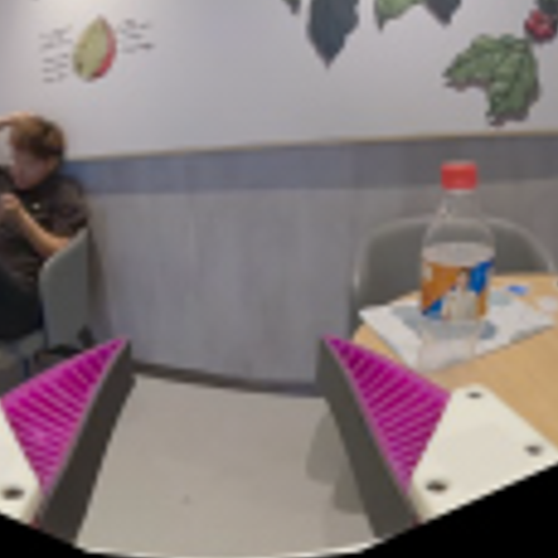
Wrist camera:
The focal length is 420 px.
Can you tell how far the spot at x=511, y=342 is from the camera? In m, please.
0.52
Is the camera closer to the spot at x=482, y=70 than to the seated person seen at x=12, y=225? Write 1 for yes and 0 for no.
1
In this picture, how far from the camera is the spot at x=114, y=55? In m, please.
1.42
How far away from the viewer does the spot at x=147, y=298 sit? In m, please.
1.83
How far into the scene is the spot at x=254, y=303, counting from the camera? In m, please.
1.72
